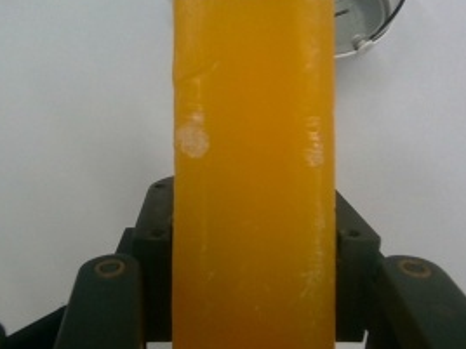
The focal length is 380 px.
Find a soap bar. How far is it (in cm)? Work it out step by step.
Pixel: (254, 33)
Endpoints: (174, 185), (332, 185)
Span in the image = 332 − 174 = 158 px
True span ≈ 3.0 cm
Distance from the camera = focal length × true span ÷ span in the image = 380 × 3.0 ÷ 158 = 7.2 cm
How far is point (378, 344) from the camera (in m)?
0.07
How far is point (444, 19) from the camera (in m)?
0.25
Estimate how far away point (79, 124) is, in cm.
23.6
